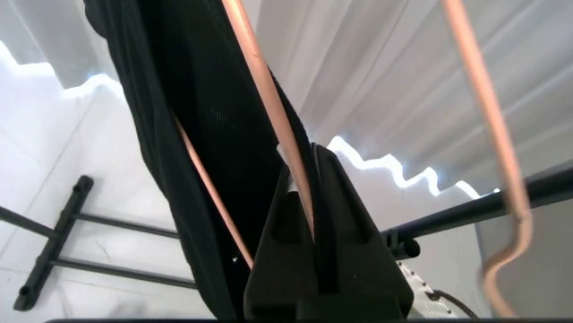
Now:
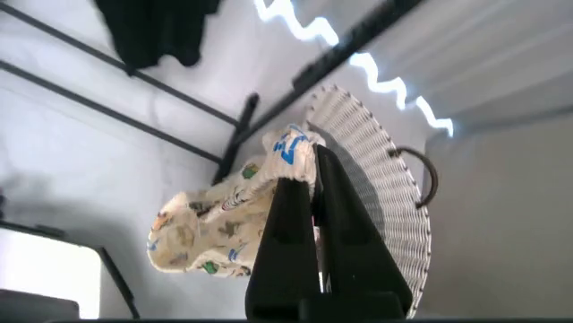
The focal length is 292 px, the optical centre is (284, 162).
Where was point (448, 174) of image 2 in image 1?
[510, 254]
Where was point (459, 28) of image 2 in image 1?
[472, 128]
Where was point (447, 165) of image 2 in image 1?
[505, 243]
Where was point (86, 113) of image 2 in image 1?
[148, 293]
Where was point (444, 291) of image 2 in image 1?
out of view
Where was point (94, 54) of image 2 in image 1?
[148, 235]
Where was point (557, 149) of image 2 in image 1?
out of view
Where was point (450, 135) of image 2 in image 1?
hidden
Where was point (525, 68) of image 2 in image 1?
[558, 147]
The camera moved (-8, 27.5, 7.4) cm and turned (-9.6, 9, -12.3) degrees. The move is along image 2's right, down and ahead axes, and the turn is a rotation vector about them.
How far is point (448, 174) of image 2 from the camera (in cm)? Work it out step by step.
In image 1: (510, 254)
Lens distortion: small
Corrected for the turn = (510, 254) rotated by (9.6, -9, 12.3) degrees = (421, 232)
Disparity in y = 232 − 174 = 58 px
Pixels from centre = 232 − 162 = 70 px
Depth = (focal length × move down − pixels from centre × move ahead) / disparity = (292 × 27.5 − 70 × 7.4) / 58 = (8030 − 518) / 58 = 7512 / 58 = 129.5 cm
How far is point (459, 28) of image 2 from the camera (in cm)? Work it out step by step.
In image 1: (472, 128)
Lens distortion: small
Corrected for the turn = (472, 128) rotated by (9.6, -9, 12.3) degrees = (424, 117)
Disparity in y = 117 − 28 = 89 px
Pixels from centre = 117 − 162 = -45 px
Depth = (focal length × move down − pixels from centre × move ahead) / disparity = (292 × 27.5 − (-45) × 7.4) / 89 = (8030 − (-333)) / 89 = 8363 / 89 = 94.0 cm
